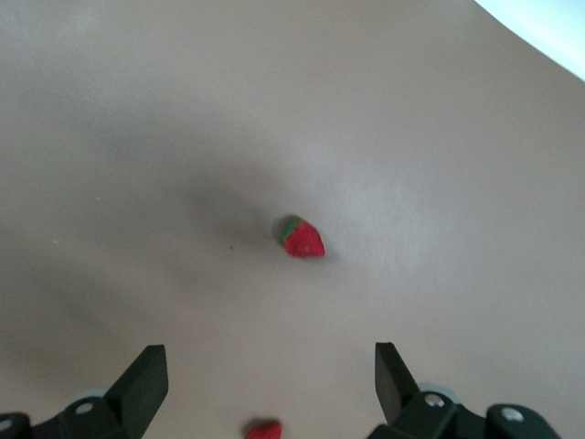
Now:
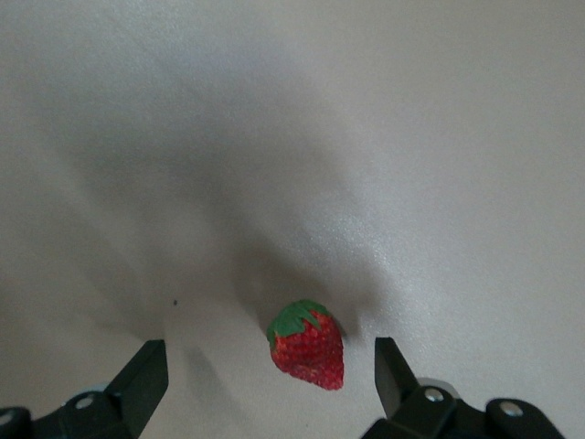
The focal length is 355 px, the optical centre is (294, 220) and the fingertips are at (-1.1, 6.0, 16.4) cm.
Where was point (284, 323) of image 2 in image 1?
[286, 231]
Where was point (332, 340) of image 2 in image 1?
[312, 232]
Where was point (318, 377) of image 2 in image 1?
[309, 252]
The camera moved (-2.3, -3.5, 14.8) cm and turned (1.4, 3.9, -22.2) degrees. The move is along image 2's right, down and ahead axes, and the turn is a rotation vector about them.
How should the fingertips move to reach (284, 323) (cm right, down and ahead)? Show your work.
Match in image 1: (286, 231)
Lens distortion: small
With the camera's turn undone = (286, 231) rotated by (-1.4, -3.9, 22.2) degrees = (257, 231)
Shift in y = 231 - 323 = -92 px
Pixels from centre = 231 - 220 = 11 px
Depth = (focal length × move down - pixels from centre × move ahead) / shift = (355 × (-3.5) - 11 × 14.8) / (-92) = (-1242.5 - 162.8) / (-92) = -1405.3 / (-92) = 15.3 cm
Right of the camera = (x - centre x) × depth / focal length = (284 - 294) × 15.3 / 355 = -0.4 cm
Down from the camera = (y - centre y) × depth / focal length = (323 - 220) × 15.3 / 355 = 4.4 cm
From the fingertips = (right, down, depth) - fingertips = (-0.4, 4.4, 15.3) - (-1.1, 6.0, 16.4) = (0.7, -1.6, -1.1) cm
Would closing now pinch that exact spot? maybe
